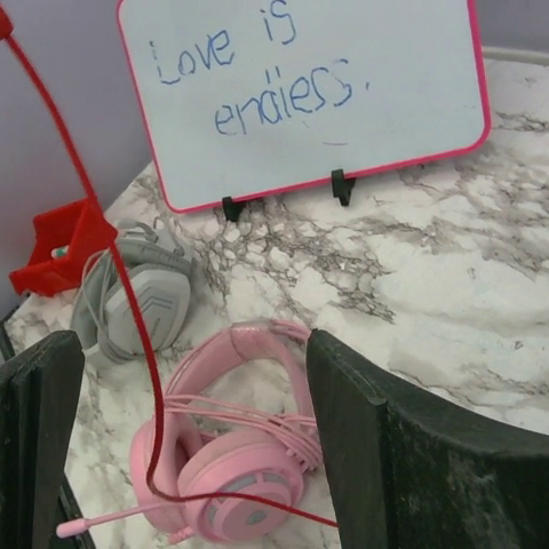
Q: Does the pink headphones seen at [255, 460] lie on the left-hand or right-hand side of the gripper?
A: Right
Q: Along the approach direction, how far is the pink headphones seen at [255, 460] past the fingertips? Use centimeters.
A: 5 cm
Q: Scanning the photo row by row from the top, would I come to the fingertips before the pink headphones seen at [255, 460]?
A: Yes
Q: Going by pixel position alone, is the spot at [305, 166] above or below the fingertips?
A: Above
